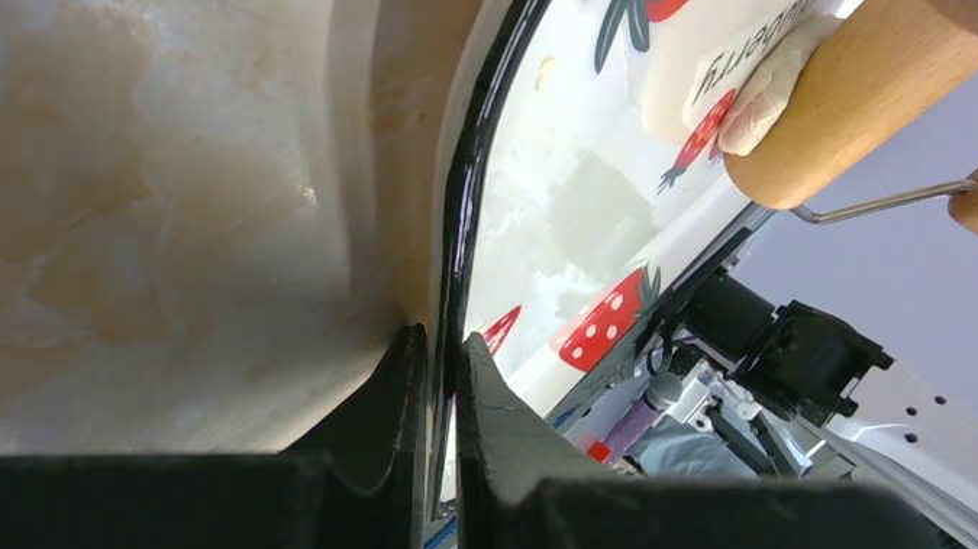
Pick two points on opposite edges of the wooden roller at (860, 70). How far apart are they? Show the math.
True size ≈ 4.0 cm
Opposite edges: (833, 35), (903, 127)
Size in pixels = √((903 − 833)² + (127 − 35)²) = 116 px
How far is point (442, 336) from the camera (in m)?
0.13
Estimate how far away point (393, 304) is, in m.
0.13
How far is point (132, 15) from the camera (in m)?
0.06
